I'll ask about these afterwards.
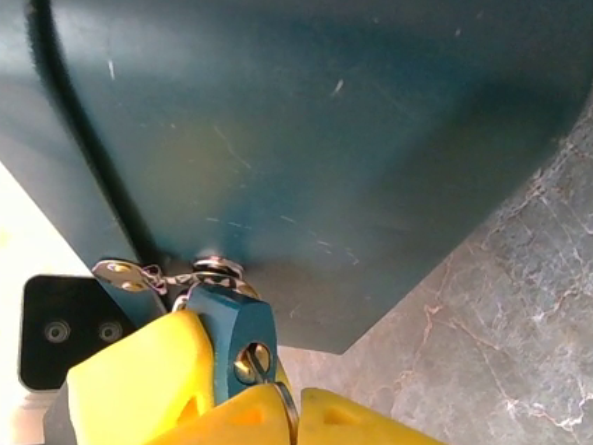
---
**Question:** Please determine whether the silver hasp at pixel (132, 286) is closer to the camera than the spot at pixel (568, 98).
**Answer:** No.

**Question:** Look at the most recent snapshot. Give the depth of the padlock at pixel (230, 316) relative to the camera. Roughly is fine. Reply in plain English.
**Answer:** Seen from the camera, the padlock at pixel (230, 316) lies at a depth of 110 millimeters.

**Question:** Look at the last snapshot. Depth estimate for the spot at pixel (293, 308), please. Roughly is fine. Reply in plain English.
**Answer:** The spot at pixel (293, 308) is at a depth of 144 millimeters.

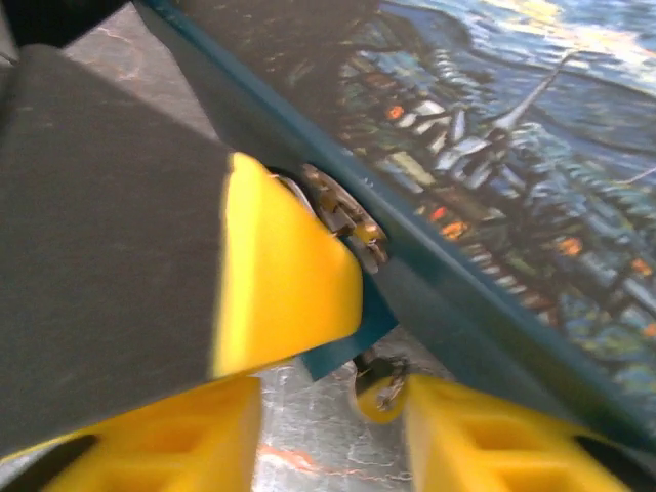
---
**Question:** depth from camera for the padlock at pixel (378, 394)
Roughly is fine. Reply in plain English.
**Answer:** From where the picture was taken, the padlock at pixel (378, 394) is about 137 millimeters away.

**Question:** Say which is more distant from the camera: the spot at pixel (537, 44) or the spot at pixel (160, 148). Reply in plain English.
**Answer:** In terms of distance to the camera, between the spot at pixel (537, 44) and the spot at pixel (160, 148) the larger belongs to the spot at pixel (537, 44).

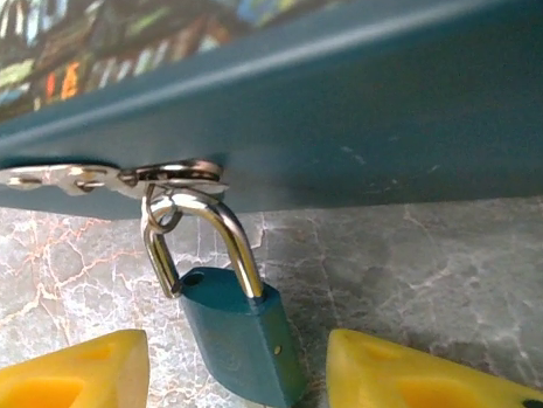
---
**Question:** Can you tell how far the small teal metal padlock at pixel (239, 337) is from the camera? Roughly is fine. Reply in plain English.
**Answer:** The distance from the camera to the small teal metal padlock at pixel (239, 337) is 86 millimeters.

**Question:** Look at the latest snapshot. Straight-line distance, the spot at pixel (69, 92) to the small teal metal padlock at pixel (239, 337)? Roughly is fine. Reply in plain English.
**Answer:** The distance from the spot at pixel (69, 92) to the small teal metal padlock at pixel (239, 337) is 58 millimeters.

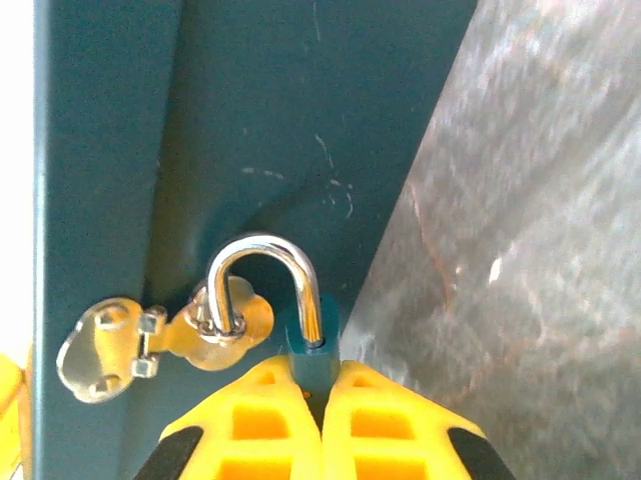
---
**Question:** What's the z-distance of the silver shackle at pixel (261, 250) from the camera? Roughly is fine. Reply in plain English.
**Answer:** The distance between the lens and the silver shackle at pixel (261, 250) is 71 millimeters.

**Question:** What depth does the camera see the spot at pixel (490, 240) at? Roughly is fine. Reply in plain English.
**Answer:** Looking through the camera, the spot at pixel (490, 240) is about 81 millimeters away.

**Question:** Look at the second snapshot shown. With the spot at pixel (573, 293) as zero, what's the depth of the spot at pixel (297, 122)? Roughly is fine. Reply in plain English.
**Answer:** How much farther the spot at pixel (297, 122) is than the spot at pixel (573, 293) from the camera: 21 millimeters.

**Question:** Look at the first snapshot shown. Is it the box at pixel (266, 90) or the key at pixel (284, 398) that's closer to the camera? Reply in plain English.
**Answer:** Of the box at pixel (266, 90) and the key at pixel (284, 398), the one in front from the camera's view is the box.

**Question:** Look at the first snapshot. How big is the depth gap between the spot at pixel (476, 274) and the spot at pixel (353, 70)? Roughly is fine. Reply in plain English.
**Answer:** Along the optical axis, the spot at pixel (476, 274) is offset behind the spot at pixel (353, 70) by 132 millimeters.

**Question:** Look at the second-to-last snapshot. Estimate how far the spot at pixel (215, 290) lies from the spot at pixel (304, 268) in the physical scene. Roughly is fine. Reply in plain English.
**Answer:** The actual distance between the spot at pixel (304, 268) and the spot at pixel (215, 290) is close to 28 millimeters.

